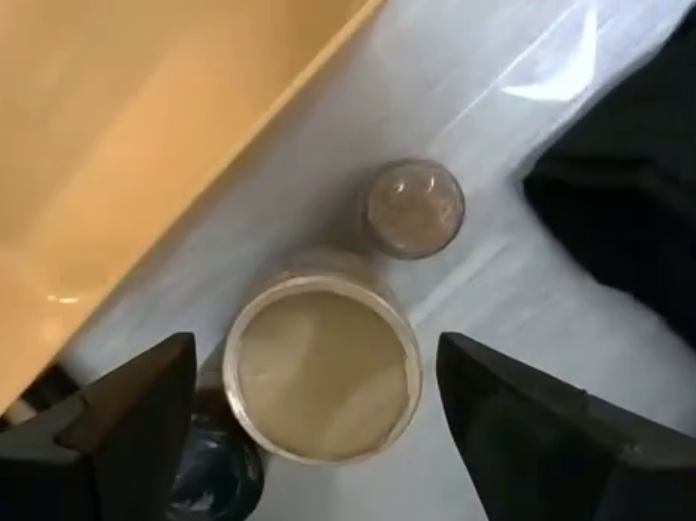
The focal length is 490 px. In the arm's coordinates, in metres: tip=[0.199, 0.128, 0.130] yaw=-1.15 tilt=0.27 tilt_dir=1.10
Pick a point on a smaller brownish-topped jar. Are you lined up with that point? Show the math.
Smaller brownish-topped jar: pixel (412, 208)
Where the gripper would land: (332, 322)
Error right in the picture: about 0.026 m
Error up in the picture: about 0.032 m
Picture right, in the arm's axes = (cos(yaw), sin(yaw)) = (cos(-1.15), sin(-1.15)) = (0.408, -0.913)
Picture up, in the arm's axes = (-sin(yaw), cos(yaw)) = (0.913, 0.408)
Move = error right * picture right + error up * picture up = 0.026 * (0.408, -0.913) + 0.032 * (0.913, 0.408) = (0.040, -0.011) m
Goal = tip + move = (0.199, 0.128) + (0.040, -0.011) = (0.239, 0.117) m
Length of the move = sqrt(0.040^2 + (-0.011)^2) = 0.041 m
Lined up (within 0.02 m)? 0.041 >= 0.02, so no
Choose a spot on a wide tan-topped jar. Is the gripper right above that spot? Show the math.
Wide tan-topped jar: pixel (323, 372)
Where the gripper would land: (332, 322)
Error right in the picture: about -0.003 m
Error up in the picture: about -0.016 m
Picture right, in the arm's axes = (cos(yaw), sin(yaw)) = (cos(-1.15), sin(-1.15)) = (0.408, -0.913)
Picture up, in the arm's axes = (-sin(yaw), cos(yaw)) = (0.913, 0.408)
Move = error right * picture right + error up * picture up = -0.003 * (0.408, -0.913) + (-0.016) * (0.913, 0.408) = (-0.016, -0.004) m
Goal = tip + move = (0.199, 0.128) + (-0.016, -0.004) = (0.183, 0.124) m
Length of the move = sqrt((-0.016)^2 + (-0.004)^2) = 0.016 m
Lined up (within 0.02 m)? 0.016 < 0.02, so yes
